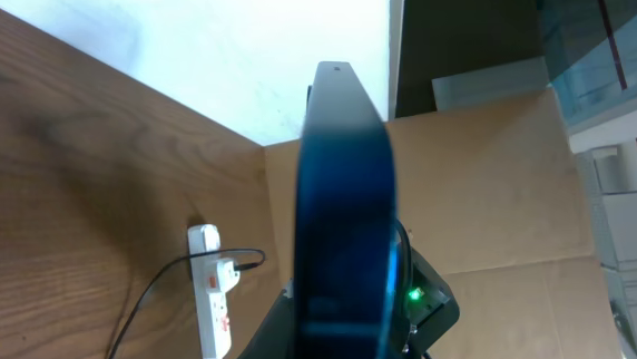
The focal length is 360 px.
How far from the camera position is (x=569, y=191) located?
83.1cm

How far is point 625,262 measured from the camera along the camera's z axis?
9.381 ft

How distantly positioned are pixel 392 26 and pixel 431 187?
1.681 feet

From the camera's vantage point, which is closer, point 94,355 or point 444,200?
point 94,355

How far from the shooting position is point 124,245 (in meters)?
0.430

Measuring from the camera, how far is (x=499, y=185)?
86.4 centimetres

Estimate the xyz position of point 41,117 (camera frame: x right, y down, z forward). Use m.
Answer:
(-0.266, -0.060, 0.350)

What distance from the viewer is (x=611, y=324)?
0.789m

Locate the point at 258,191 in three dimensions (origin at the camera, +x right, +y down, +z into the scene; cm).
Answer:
(-15.4, 3.0, 94.4)

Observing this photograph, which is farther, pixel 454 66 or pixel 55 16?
pixel 454 66

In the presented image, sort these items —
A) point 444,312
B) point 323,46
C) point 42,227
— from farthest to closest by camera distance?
point 323,46 > point 42,227 > point 444,312

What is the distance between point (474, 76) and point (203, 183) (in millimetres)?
710

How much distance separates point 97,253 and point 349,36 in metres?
0.397

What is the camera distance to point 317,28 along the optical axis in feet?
1.468

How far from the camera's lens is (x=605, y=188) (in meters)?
3.071

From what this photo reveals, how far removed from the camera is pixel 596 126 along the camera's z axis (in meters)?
2.461

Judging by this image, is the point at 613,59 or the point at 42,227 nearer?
the point at 42,227

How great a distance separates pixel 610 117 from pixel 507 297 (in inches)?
88.20

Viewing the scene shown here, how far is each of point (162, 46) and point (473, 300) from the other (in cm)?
83.2

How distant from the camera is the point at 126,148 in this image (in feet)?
1.517

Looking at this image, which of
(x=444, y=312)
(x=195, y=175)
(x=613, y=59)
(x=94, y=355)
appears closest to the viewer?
(x=444, y=312)

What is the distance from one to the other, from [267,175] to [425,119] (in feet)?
1.481

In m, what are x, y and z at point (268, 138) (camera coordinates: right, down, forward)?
(-0.130, -0.108, 0.961)
